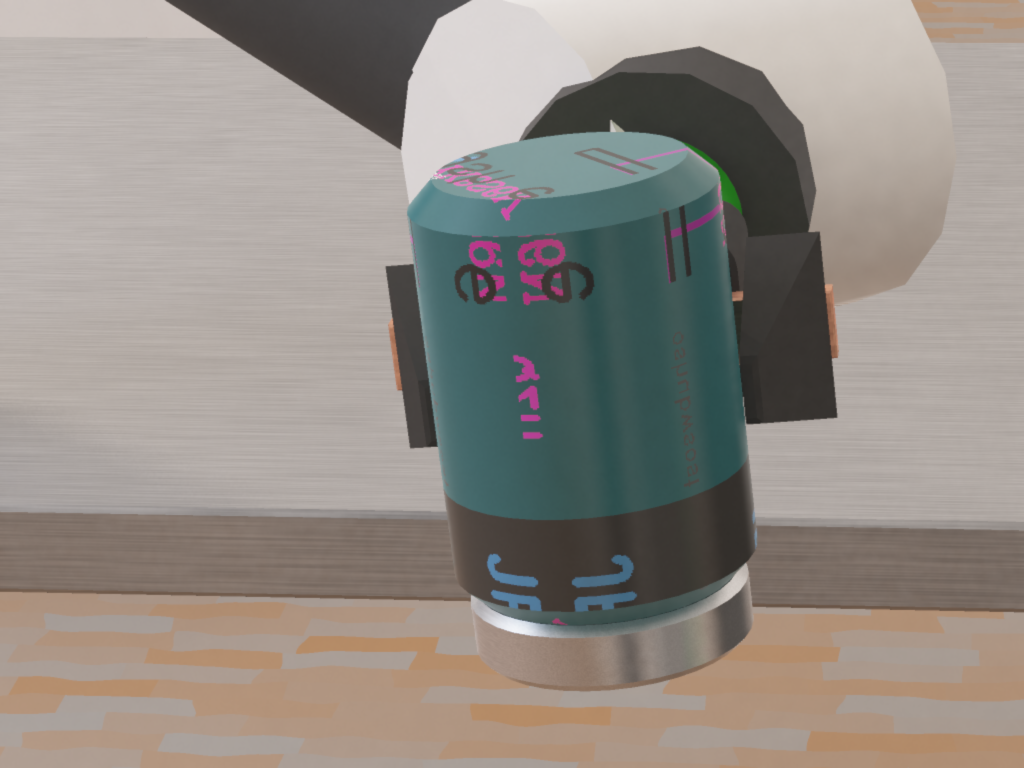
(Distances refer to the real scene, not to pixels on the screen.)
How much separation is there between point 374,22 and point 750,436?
0.810 ft

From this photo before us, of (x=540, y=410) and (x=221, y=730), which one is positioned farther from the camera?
(x=221, y=730)

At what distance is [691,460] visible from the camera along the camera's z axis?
710 mm

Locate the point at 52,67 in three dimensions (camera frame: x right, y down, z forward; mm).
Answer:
(-218, -150, 1627)

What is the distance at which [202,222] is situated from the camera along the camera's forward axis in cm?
137.4

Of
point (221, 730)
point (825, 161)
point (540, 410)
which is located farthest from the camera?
point (221, 730)

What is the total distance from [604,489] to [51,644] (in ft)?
6.728

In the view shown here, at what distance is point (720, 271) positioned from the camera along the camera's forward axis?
28.07 inches

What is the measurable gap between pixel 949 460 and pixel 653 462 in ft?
1.351

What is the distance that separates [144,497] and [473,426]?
15.16 inches

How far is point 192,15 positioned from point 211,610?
1.805 m

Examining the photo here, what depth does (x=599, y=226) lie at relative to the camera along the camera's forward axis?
689 millimetres

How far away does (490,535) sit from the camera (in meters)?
0.718

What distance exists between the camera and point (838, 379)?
3.869ft

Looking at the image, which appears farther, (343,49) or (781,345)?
(343,49)

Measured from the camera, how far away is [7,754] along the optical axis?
2518mm

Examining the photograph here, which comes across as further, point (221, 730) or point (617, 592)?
point (221, 730)

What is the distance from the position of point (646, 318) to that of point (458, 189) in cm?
4.8

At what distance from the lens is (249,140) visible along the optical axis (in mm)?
1494

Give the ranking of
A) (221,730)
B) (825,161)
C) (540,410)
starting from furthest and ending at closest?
(221,730) > (825,161) > (540,410)

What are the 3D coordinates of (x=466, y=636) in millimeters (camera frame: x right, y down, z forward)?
(-36, 200, 2715)

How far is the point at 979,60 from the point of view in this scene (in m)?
1.615

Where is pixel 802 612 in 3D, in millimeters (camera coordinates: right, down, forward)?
(233, 184, 2752)
